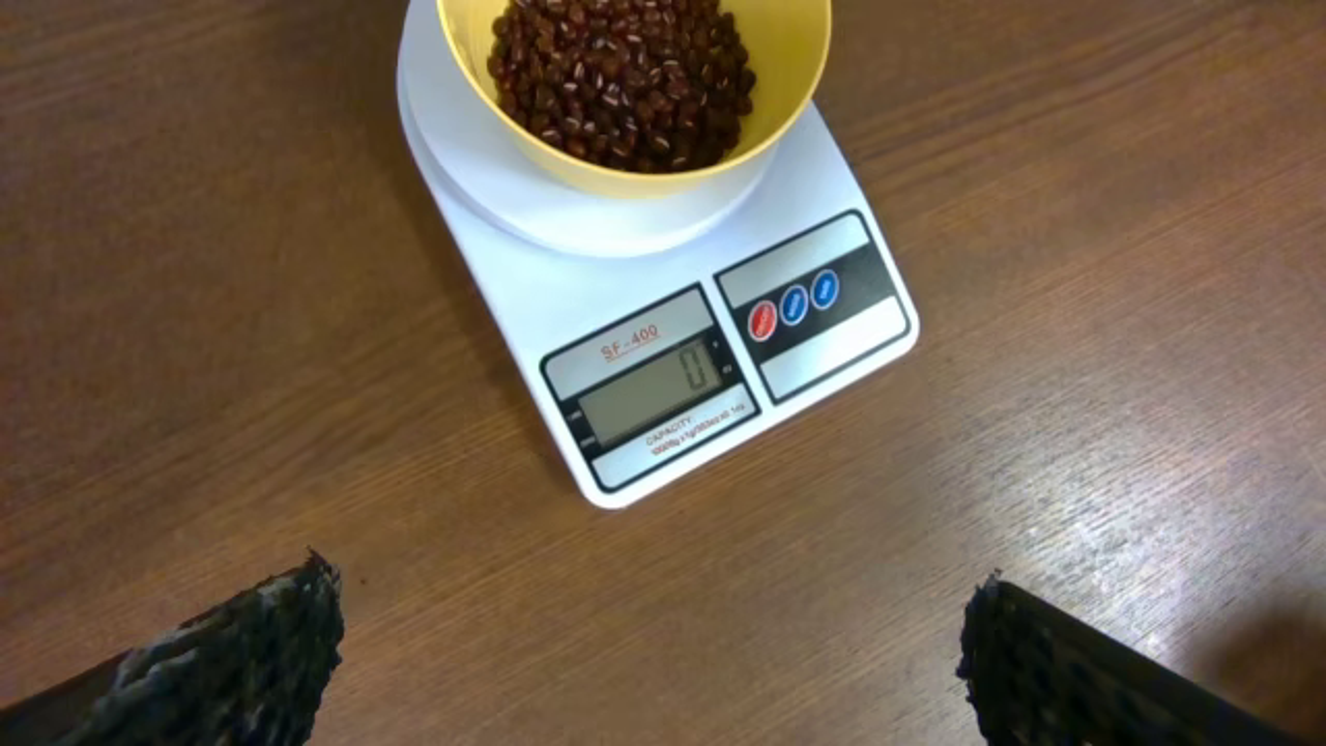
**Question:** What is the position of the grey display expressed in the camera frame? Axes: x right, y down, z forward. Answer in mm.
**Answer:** (4, 2, 253)

